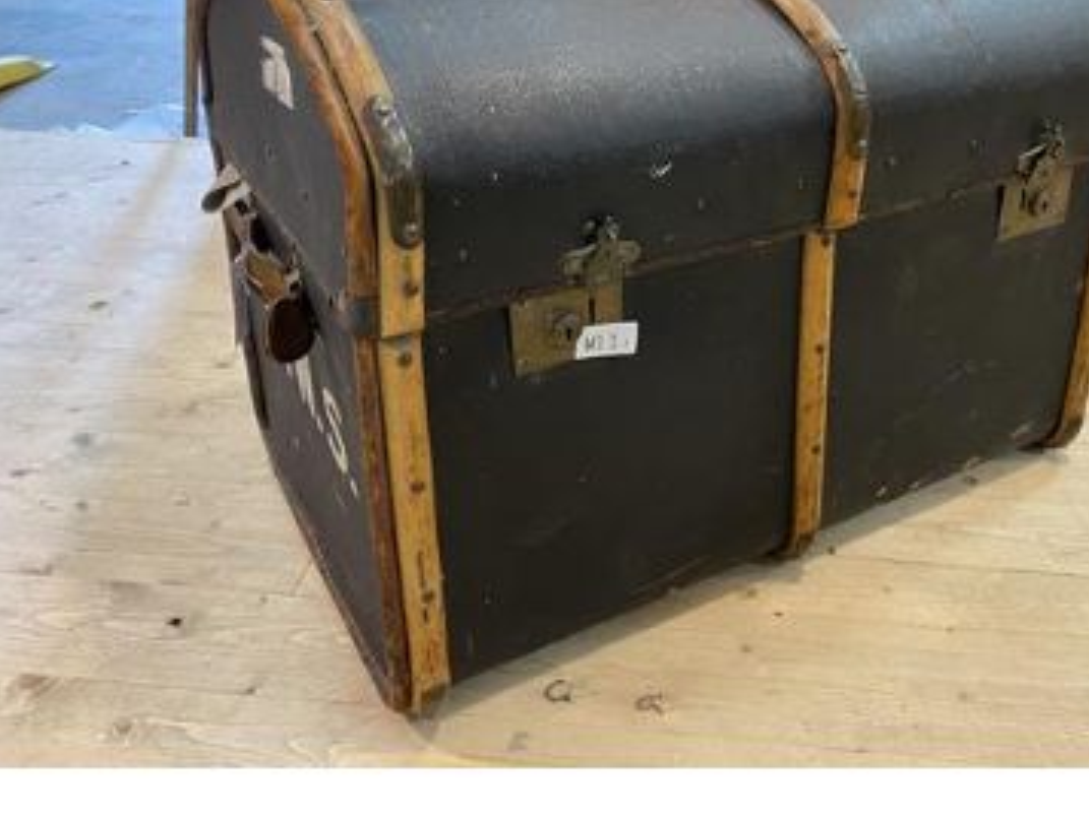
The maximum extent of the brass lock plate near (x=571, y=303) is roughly 5 inches.
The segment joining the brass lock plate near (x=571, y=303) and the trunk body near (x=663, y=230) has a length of 3 inches.
